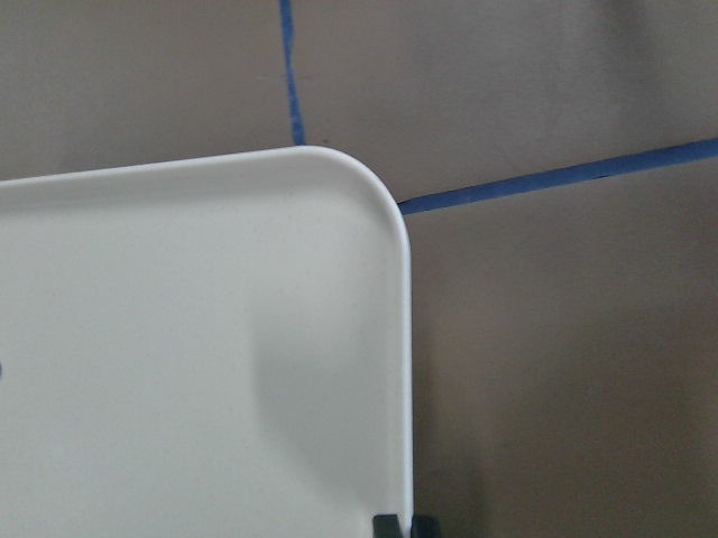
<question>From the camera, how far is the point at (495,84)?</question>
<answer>around 32.5 cm</answer>
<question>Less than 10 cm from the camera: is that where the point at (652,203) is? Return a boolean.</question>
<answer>false</answer>
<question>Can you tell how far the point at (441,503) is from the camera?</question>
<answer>around 32.5 cm</answer>
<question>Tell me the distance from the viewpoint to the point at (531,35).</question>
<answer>around 31.8 cm</answer>
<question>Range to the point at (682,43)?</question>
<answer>around 28.7 cm</answer>
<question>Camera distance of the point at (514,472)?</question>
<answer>around 31.0 cm</answer>
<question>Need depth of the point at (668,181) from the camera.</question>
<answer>around 28.7 cm</answer>
